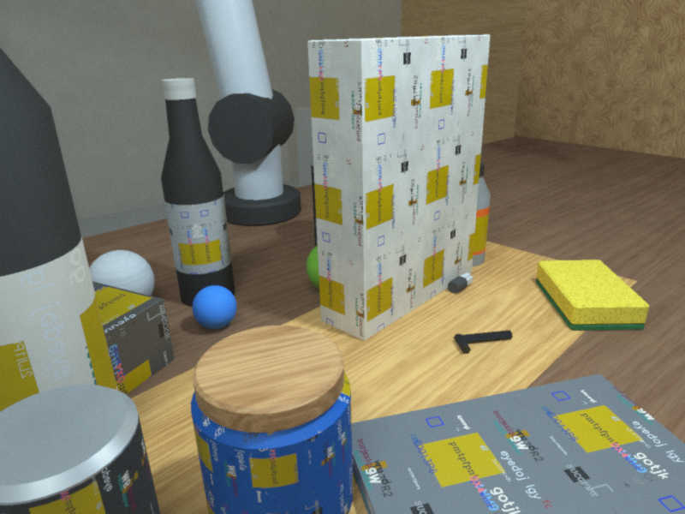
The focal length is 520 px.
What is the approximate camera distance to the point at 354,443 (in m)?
0.34

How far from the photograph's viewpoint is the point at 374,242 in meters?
0.46

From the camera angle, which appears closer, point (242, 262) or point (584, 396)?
point (584, 396)

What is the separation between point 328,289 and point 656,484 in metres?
0.30

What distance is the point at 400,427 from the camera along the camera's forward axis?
35.7 cm

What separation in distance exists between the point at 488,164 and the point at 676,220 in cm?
43.0

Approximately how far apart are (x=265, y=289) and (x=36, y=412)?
0.38m

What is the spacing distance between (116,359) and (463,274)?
1.221ft

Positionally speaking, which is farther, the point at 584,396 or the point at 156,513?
the point at 584,396

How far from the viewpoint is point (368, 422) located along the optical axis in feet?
1.19

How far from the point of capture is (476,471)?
12.60 inches

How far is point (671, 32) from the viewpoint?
1.09m

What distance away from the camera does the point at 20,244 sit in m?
0.27

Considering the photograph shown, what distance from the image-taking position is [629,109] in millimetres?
1196

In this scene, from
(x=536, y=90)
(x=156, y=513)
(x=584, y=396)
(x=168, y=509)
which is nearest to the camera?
(x=156, y=513)

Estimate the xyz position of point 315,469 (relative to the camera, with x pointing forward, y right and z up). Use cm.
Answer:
(26.8, -1.4, -10.9)

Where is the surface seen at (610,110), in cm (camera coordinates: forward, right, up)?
(122.9, 63.2, 34.4)
